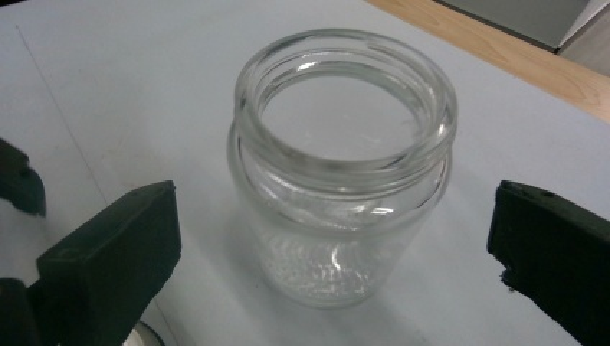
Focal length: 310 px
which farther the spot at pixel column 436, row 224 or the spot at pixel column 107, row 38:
the spot at pixel column 107, row 38
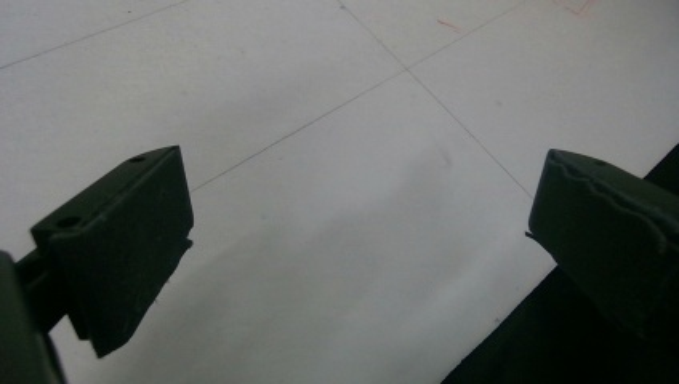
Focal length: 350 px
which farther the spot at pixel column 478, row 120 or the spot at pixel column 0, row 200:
the spot at pixel column 478, row 120
